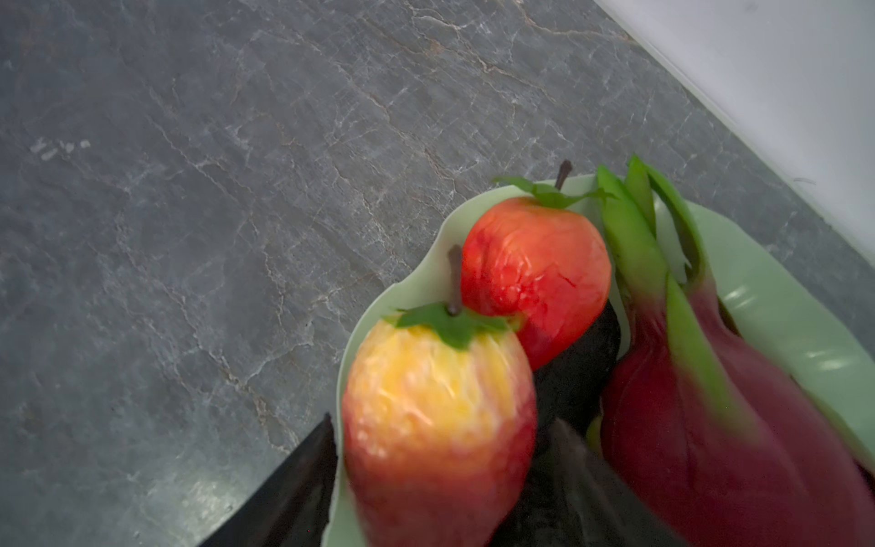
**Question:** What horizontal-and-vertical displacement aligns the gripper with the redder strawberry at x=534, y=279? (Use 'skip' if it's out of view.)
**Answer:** right by 0.032 m and up by 0.038 m

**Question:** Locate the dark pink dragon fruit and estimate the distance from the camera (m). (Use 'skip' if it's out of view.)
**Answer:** x=710, y=450, 0.094 m

